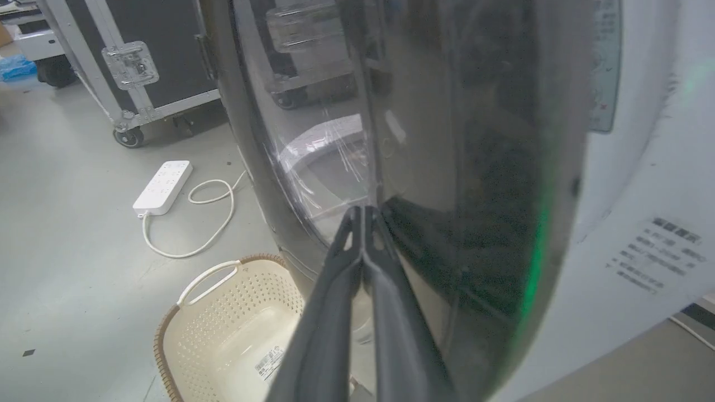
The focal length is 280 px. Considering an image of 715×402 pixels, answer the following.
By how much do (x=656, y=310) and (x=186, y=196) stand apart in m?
1.02

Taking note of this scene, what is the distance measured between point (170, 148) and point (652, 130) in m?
1.31

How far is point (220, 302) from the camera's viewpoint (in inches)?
20.15

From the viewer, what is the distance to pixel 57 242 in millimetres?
725

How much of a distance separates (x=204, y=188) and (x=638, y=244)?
1.00m

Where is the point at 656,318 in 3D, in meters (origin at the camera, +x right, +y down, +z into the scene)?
(0.183, 0.073, 0.154)

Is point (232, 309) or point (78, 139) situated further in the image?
point (78, 139)

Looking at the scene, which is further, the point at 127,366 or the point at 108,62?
the point at 108,62

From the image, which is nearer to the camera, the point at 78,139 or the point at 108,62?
the point at 108,62

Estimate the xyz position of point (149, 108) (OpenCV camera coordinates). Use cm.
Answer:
(-70.9, -31.2, 91.9)

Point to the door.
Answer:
(474, 167)

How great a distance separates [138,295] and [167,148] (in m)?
0.67

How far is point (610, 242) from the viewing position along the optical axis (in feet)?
0.51

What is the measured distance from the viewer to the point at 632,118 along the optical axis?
13.4 centimetres

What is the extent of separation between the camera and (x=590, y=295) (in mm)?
179

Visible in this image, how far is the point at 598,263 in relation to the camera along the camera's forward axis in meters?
0.17

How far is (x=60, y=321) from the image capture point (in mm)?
569

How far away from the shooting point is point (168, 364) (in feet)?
1.28
